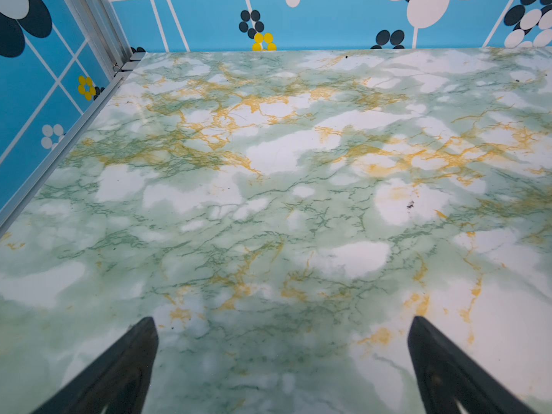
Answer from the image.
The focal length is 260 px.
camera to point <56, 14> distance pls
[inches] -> 12.4 in
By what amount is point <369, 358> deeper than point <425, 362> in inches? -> 2.4 in
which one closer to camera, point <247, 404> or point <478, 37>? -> point <247, 404>
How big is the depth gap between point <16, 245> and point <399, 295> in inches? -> 1.4 in
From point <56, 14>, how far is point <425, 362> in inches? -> 19.3 in
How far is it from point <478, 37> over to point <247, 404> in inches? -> 20.2 in
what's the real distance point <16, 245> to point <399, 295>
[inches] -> 11.1 in
